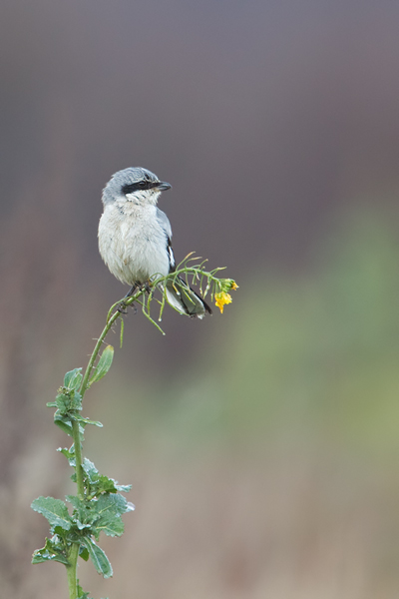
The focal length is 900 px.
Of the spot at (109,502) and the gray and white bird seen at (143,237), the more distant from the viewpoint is the gray and white bird seen at (143,237).
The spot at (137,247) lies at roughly 64.5cm from the camera.
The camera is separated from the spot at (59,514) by 44.2cm.
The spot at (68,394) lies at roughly 44.5cm from the camera.
